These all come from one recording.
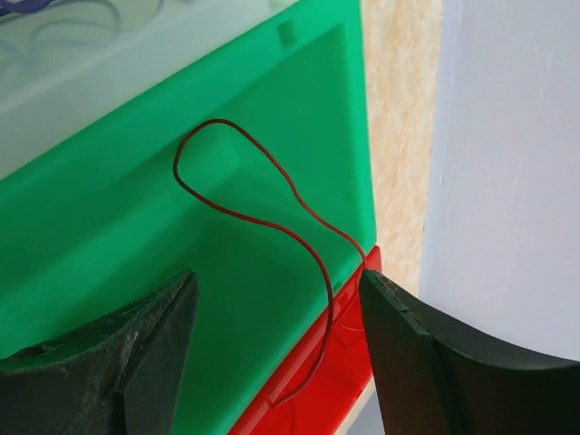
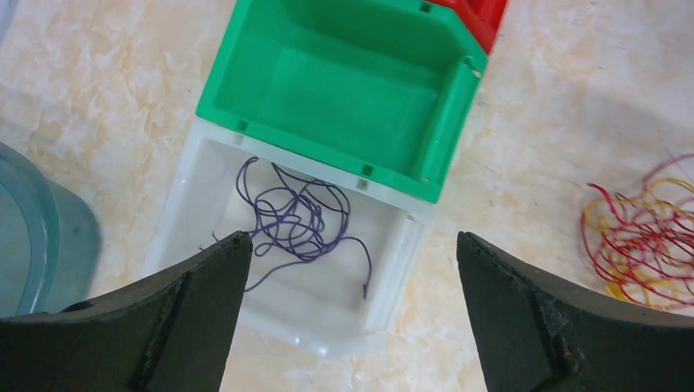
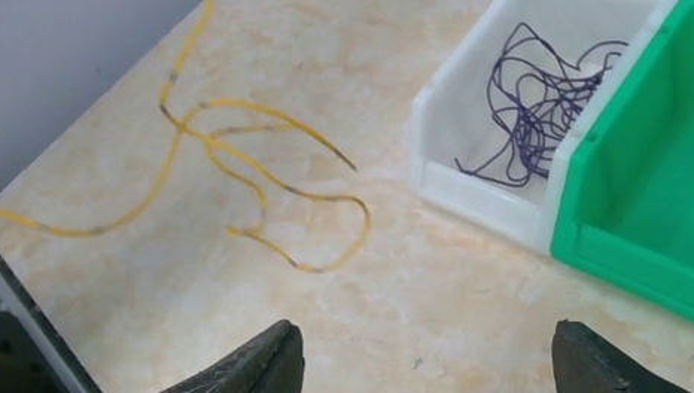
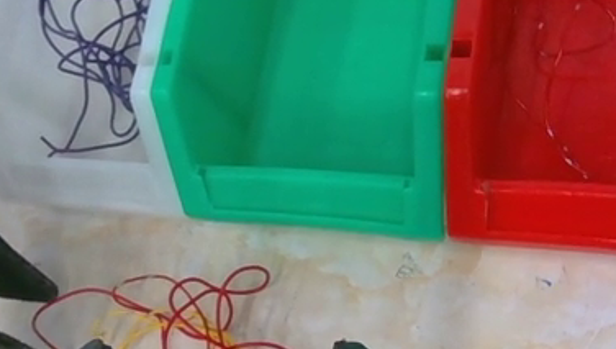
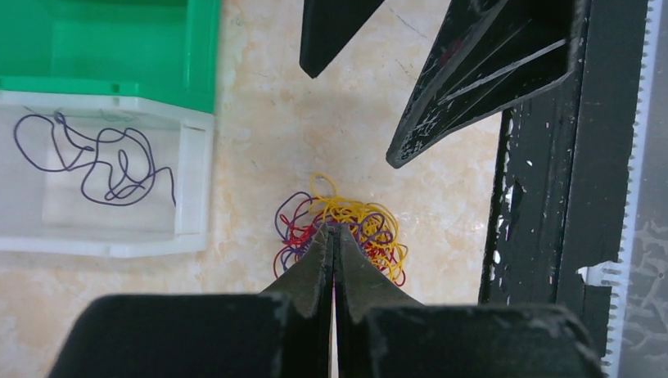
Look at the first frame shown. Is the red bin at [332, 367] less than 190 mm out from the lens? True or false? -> False
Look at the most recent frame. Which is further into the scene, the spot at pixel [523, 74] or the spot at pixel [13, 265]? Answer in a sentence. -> The spot at pixel [13, 265], it's more distant.
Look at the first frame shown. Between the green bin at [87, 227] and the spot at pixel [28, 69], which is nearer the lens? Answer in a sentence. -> The spot at pixel [28, 69] is in front.
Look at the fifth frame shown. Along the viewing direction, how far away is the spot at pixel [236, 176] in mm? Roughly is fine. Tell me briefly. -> Approximately 340 mm.
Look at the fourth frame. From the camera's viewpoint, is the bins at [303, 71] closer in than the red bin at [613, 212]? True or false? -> False
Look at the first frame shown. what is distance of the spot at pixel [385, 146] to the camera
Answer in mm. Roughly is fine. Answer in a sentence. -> The depth is 347 mm.
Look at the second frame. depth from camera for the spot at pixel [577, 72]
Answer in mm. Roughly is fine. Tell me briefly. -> Looks like 293 mm.
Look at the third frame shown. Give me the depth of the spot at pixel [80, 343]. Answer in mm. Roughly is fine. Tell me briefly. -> 557 mm or so.
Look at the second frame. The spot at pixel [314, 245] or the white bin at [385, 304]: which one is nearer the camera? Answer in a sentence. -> The white bin at [385, 304] is nearer.
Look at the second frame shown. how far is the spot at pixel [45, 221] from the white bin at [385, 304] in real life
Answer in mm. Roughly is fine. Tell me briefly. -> roughly 250 mm
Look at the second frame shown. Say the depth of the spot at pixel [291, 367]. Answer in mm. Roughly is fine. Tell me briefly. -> Looks like 314 mm.
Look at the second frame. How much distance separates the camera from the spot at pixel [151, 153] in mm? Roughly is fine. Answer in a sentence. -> It's 325 mm away.
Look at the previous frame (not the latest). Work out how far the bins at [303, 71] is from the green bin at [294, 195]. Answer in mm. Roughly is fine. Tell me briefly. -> Somewhere around 88 mm.
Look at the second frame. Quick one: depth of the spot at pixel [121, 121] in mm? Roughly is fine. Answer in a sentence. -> Its depth is about 328 mm.
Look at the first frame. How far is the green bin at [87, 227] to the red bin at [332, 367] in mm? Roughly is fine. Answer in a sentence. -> It comes to 185 mm.
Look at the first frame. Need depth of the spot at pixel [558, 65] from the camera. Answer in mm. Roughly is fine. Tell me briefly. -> Estimated at 345 mm.
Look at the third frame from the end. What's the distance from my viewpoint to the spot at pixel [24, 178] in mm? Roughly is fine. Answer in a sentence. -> The depth is 728 mm.
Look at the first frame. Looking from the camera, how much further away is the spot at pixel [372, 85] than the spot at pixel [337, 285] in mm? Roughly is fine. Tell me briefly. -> Estimated 119 mm.
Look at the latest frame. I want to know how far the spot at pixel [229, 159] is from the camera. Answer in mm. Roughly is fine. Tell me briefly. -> 340 mm or so.
